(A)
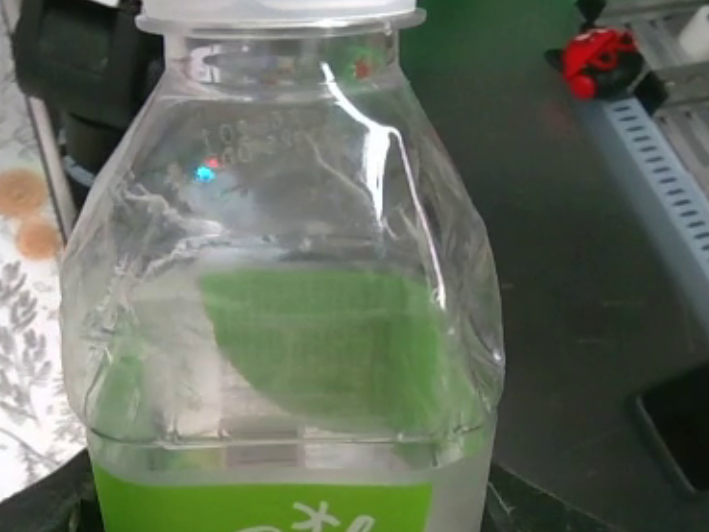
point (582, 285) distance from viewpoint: 0.584 meters.
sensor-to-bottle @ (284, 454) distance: 0.082 meters.
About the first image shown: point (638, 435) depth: 0.529 meters.
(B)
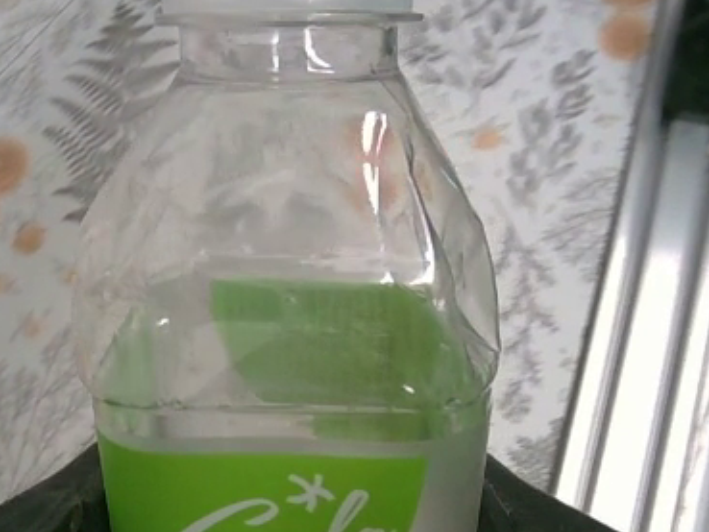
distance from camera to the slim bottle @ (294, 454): 0.083 meters.
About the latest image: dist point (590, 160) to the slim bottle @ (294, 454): 0.406 meters.
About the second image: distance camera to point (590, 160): 0.454 meters.
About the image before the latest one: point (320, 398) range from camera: 0.082 meters.
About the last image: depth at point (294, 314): 0.082 meters.
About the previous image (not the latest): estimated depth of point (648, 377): 0.556 meters.
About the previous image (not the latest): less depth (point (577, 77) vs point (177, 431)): Point (177, 431).
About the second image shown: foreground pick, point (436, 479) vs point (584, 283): Point (436, 479).
